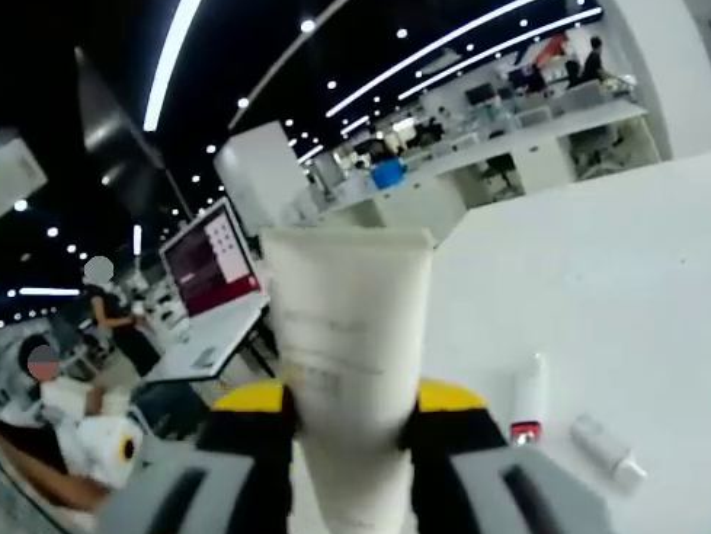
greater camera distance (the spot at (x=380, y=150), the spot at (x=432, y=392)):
the spot at (x=380, y=150)
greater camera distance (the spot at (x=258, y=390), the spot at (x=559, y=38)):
the spot at (x=559, y=38)
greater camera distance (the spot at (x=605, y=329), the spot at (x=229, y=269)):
the spot at (x=229, y=269)
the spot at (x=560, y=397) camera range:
297 millimetres
